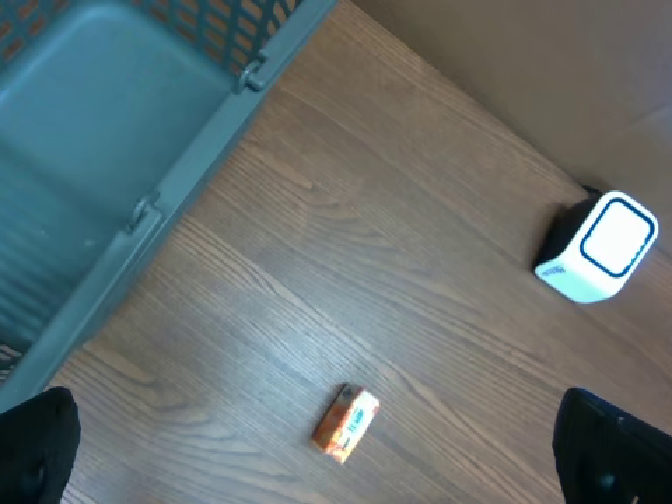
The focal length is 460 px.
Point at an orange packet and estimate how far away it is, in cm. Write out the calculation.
Location: (354, 408)
Edge pixels: (325, 453), (366, 391)
Size in pixels = √((366 − 325)² + (453 − 391)²) = 74 px
Physical size ≈ 7.4 cm
Distance from the camera = focal length × physical size / size in pixels = 460 × 7.4 / 74 = 46.0 cm
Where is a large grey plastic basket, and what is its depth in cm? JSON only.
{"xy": [56, 112], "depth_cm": 48.9}
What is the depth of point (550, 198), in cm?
64.0
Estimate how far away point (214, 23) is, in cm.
47.9
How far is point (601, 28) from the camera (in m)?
0.48
